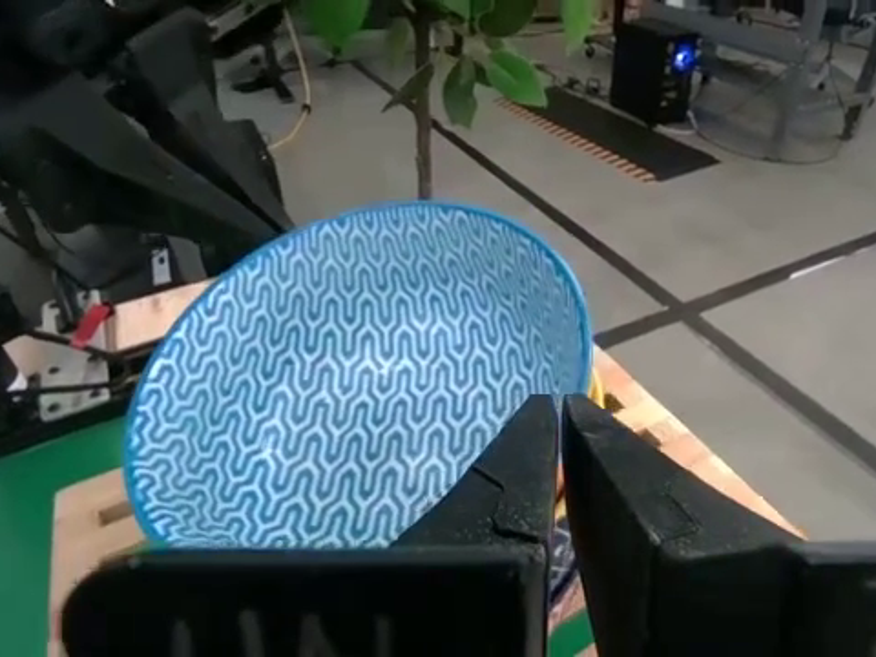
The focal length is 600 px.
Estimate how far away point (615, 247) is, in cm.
236.9
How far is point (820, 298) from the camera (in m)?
2.067
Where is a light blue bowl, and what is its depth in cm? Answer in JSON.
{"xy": [345, 367], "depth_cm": 18.4}
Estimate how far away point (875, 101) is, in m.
3.637
